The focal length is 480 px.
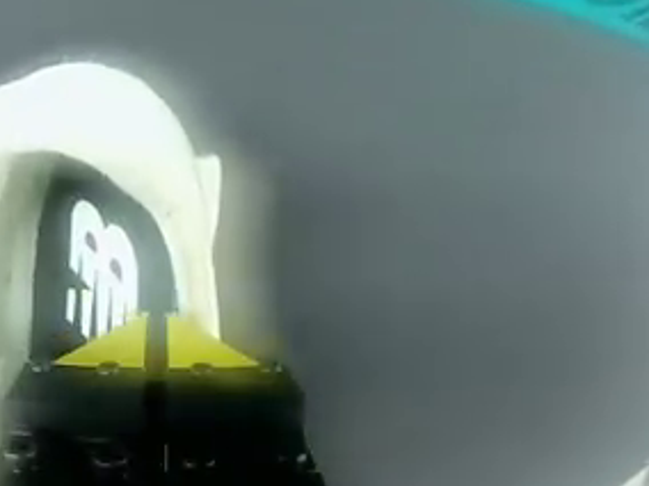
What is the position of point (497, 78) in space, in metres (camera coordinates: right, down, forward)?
(0.103, -0.084, 0.251)

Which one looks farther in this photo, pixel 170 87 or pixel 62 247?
pixel 170 87

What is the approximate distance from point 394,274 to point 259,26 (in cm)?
13.2

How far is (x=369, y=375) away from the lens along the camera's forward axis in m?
0.234

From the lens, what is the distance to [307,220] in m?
0.215

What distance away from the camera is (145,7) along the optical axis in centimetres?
18.2

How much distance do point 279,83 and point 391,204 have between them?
0.254 feet

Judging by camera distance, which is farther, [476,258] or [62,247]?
[476,258]

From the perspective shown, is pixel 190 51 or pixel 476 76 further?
pixel 476 76

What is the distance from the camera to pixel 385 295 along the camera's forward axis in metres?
0.233

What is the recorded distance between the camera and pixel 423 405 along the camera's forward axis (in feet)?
0.815

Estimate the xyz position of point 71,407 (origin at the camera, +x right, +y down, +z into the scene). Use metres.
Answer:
(-0.040, 0.030, 0.071)

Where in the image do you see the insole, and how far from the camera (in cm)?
(99, 258), 12.5 cm

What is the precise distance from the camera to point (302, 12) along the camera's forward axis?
20.8 centimetres

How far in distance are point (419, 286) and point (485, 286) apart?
0.146ft

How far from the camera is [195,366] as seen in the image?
91 mm

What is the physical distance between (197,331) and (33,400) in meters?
0.041

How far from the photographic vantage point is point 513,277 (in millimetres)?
263
